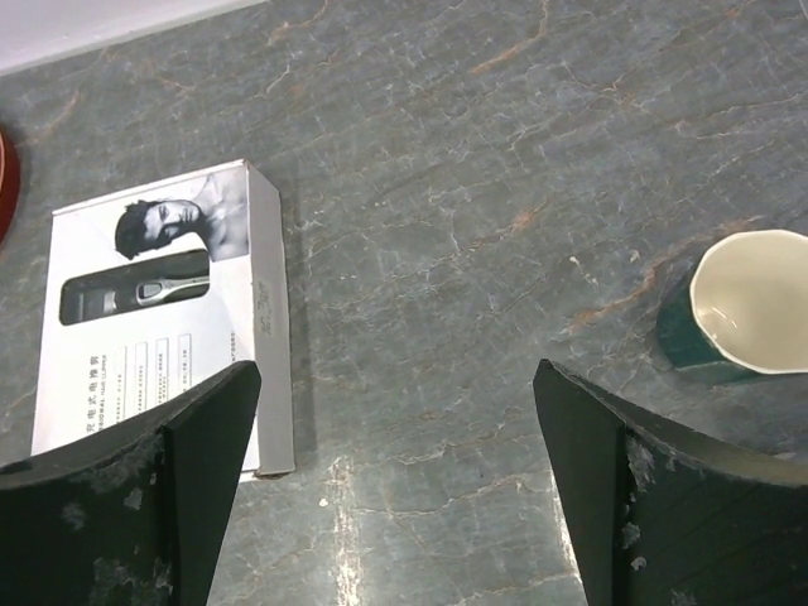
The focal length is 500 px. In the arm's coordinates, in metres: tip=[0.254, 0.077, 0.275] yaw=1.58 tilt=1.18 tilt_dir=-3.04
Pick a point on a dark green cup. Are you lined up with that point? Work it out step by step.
Dark green cup: pixel (739, 309)
Spot straight below the gripper: (476, 427)
Offset right in the image ≈ 0.197 m
Offset up in the image ≈ 0.076 m
Image right, in the arm's axes = (cos(yaw), sin(yaw)) = (cos(1.58), sin(1.58)) = (-0.009, 1.000)
Image up, in the arm's axes = (-sin(yaw), cos(yaw)) = (-1.000, -0.009)
Move = offset right × image right + offset up × image up = 0.197 × (-0.009, 1.000) + 0.076 × (-1.000, -0.009) = (-0.078, 0.196) m
New position = tip + move = (0.254, 0.077) + (-0.078, 0.196) = (0.176, 0.273) m
Distance to move = √((-0.078)² + 0.196²) = 0.211 m
Lined up (within 0.02 m)? 0.211 ≥ 0.02, so no
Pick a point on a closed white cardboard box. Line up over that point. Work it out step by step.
Closed white cardboard box: pixel (152, 317)
Spot straight below the gripper: (476, 427)
Offset right in the image ≈ -0.260 m
Offset up in the image ≈ 0.091 m
Image right, in the arm's axes = (cos(yaw), sin(yaw)) = (cos(1.58), sin(1.58)) = (-0.009, 1.000)
Image up, in the arm's axes = (-sin(yaw), cos(yaw)) = (-1.000, -0.009)
Move = offset right × image right + offset up × image up = -0.260 × (-0.009, 1.000) + 0.091 × (-1.000, -0.009) = (-0.089, -0.261) m
New position = tip + move = (0.254, 0.077) + (-0.089, -0.261) = (0.165, -0.184) m
Distance to move = √((-0.089)² + (-0.261)²) = 0.276 m
Lined up to begin with (within 0.02 m)? 0.276 ≥ 0.02, so no
